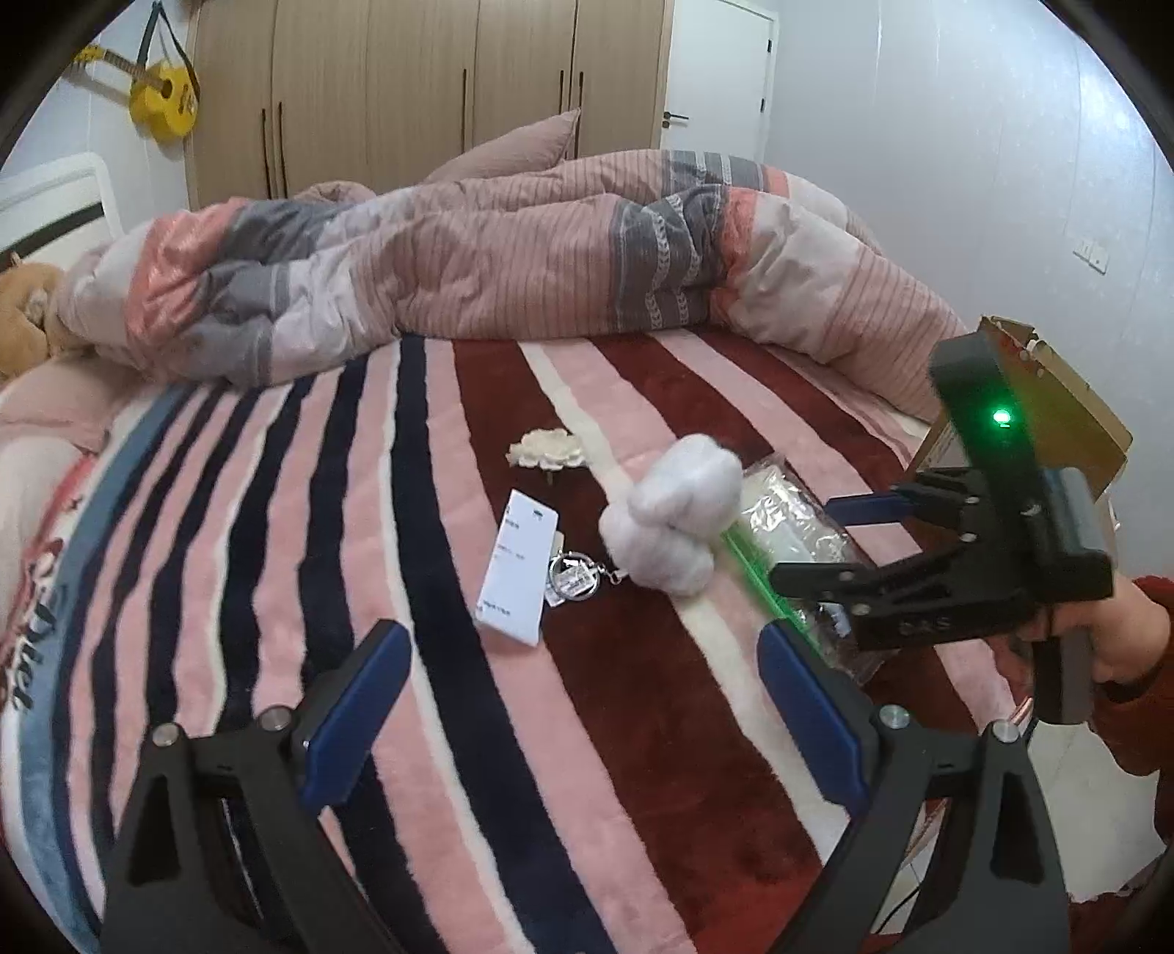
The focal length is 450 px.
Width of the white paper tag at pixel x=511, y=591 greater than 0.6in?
yes

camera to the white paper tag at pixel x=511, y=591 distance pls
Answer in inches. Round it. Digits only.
9

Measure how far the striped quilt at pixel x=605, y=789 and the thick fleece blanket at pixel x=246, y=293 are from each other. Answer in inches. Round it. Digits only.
24

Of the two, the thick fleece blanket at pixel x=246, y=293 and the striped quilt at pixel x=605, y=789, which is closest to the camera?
striped quilt

